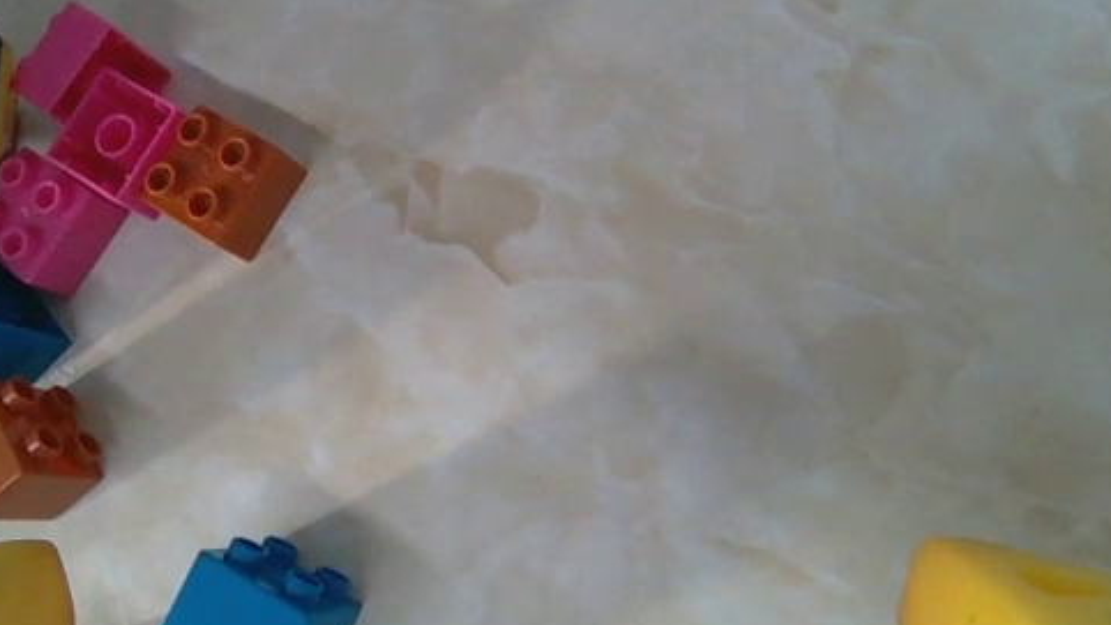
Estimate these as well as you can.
To move the view from the orange-brown brick at <222, 178> over to the magenta pink lego at <44, 222>, should the camera pan right or left?
Options: left | right
=> left
Suppose something hits the orange-brown brick at <222, 178> on the side opposite the magenta pink lego at <44, 222>. Does the orange-brown brick at <222, 178> move left or right in the image?
Options: left | right
=> left
